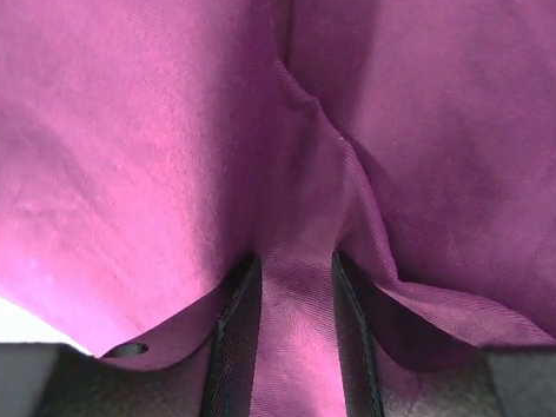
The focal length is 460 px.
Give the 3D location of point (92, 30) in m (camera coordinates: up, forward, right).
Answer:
(0.049, 0.127, -0.051)

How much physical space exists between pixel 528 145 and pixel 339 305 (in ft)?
0.199

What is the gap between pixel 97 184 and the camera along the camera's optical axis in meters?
0.152

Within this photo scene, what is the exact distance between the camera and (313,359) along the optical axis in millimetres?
146

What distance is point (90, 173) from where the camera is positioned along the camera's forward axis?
151mm

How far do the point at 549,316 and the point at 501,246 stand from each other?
0.021 metres

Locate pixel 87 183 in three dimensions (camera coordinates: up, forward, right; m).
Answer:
(0.008, 0.154, -0.063)

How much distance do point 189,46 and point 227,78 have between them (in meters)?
0.012

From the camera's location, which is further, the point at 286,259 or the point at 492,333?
the point at 286,259

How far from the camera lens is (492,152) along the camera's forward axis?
0.329 feet

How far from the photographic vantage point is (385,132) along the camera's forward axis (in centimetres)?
10.9

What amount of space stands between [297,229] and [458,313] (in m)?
0.049

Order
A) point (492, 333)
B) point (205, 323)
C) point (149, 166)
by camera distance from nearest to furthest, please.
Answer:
point (205, 323), point (492, 333), point (149, 166)

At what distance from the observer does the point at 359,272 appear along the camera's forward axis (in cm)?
12.1

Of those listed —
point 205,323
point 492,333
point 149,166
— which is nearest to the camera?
point 205,323

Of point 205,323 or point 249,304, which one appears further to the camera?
point 249,304

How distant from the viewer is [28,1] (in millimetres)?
133

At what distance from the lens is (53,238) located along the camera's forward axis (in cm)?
17.2

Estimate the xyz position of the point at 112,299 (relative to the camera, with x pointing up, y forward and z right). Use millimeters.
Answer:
(-33, 168, -60)

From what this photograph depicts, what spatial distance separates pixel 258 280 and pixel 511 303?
6.6 centimetres

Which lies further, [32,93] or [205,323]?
[32,93]

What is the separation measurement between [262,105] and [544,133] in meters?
0.067

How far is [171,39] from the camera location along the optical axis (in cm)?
11.5
